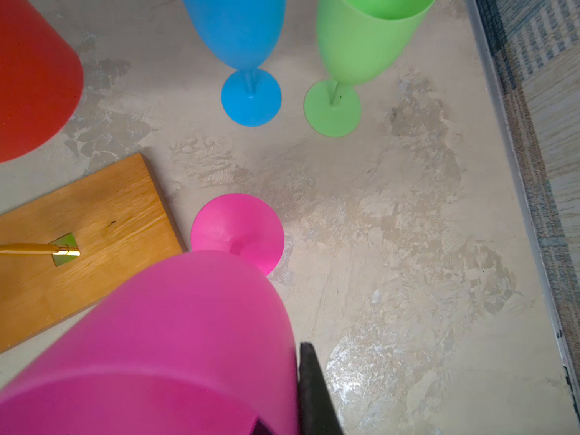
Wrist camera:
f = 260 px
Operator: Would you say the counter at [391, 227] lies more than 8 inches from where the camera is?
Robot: yes
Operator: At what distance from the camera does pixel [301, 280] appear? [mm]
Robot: 302
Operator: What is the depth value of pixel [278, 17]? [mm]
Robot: 195
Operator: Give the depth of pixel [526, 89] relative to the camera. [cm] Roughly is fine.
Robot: 36
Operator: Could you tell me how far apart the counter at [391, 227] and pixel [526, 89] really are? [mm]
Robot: 286
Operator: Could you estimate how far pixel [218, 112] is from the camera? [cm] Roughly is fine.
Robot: 33
